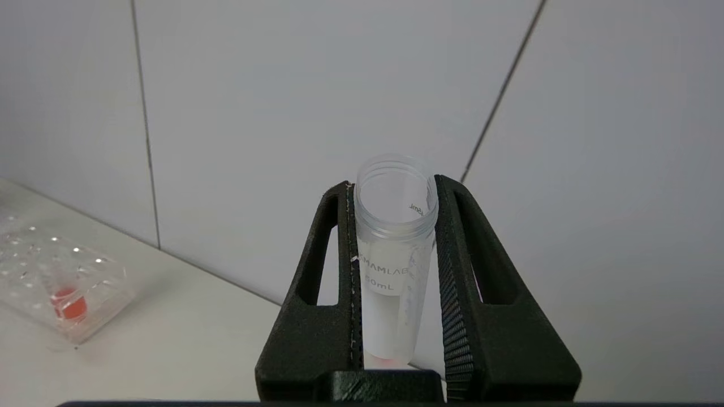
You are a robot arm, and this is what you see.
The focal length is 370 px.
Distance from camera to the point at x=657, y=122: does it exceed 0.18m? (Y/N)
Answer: Y.
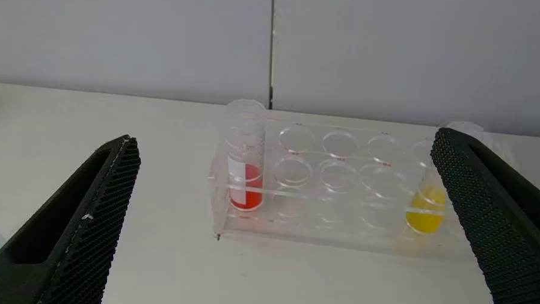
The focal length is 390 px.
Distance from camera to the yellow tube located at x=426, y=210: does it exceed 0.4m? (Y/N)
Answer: N.
